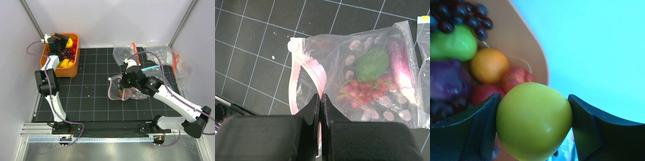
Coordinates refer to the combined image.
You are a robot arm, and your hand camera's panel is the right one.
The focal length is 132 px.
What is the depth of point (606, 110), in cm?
43.8
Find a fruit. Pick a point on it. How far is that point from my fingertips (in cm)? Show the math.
Where the fingertips would meet: pixel (534, 97), depth ≈ 14.9 cm
Fruit: pixel (534, 121), depth ≈ 10.4 cm
Ahead = object depth - fingertip depth = 10.4 - 14.9 = -4.5 cm
Right of the fingertips ≈ 0.0 cm
Down from the fingertips ≈ 1.3 cm
Distance = √(ahead² + right² + down²) = √((-4.5)² + 0.0² + 1.3²) = 4.7 cm
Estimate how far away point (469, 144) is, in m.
0.077
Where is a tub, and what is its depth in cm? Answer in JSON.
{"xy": [520, 43], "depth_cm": 24.7}
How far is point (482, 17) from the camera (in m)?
0.205
